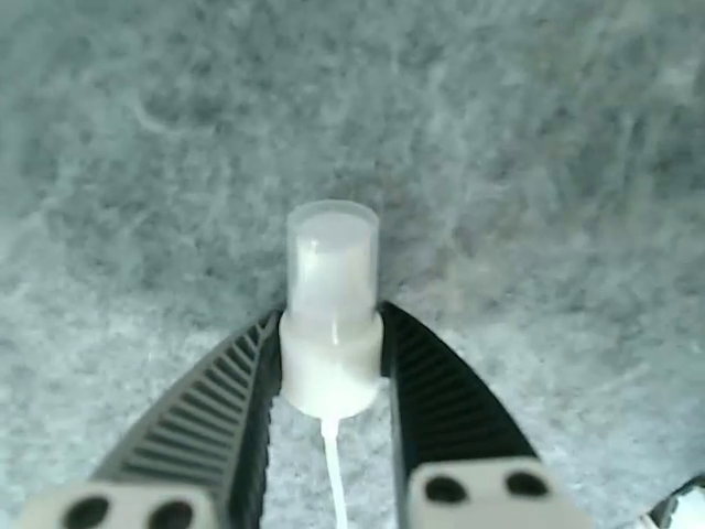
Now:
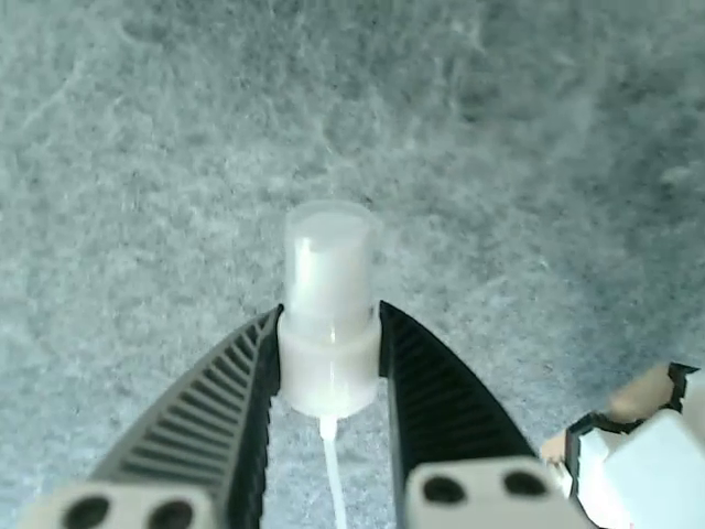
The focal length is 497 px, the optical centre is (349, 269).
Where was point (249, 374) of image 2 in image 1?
on the gripper
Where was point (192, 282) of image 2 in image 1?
hidden
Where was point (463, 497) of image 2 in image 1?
on the gripper
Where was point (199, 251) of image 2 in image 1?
hidden
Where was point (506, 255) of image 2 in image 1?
[638, 341]
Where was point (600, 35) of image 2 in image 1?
out of view
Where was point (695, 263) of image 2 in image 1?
out of view
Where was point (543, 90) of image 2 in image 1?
out of view
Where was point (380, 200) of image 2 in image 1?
[504, 305]
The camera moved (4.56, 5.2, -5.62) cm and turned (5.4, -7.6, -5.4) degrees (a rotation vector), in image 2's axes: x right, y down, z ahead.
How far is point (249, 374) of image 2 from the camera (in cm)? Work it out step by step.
Match in image 1: it moves with the camera, so can't triangulate
Depth by eye ~ 10.2 cm
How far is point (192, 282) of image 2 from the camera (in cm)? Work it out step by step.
Match in image 1: hidden, so can't triangulate
Depth by eye ~ 19.3 cm
